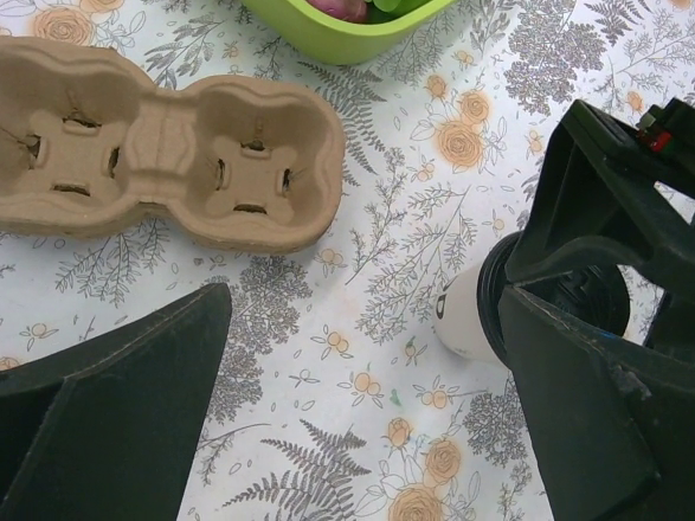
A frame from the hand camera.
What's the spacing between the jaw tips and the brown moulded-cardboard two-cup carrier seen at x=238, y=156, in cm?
20.4
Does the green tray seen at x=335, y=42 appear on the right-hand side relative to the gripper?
No.
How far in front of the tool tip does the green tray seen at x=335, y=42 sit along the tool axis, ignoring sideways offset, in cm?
23.0
